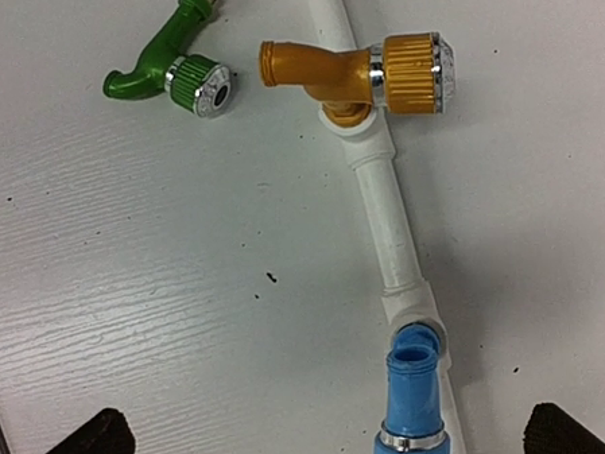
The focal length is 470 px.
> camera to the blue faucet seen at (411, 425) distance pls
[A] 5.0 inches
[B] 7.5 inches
B
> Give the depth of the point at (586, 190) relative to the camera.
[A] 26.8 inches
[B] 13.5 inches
B
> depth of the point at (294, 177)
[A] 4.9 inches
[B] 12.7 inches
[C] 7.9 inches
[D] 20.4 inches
B
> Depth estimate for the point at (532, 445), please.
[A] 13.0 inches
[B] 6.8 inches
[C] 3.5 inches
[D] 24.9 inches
C
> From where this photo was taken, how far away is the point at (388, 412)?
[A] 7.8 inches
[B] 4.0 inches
A
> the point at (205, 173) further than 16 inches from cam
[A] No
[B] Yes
A
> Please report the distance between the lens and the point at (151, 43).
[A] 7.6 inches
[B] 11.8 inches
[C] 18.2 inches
B
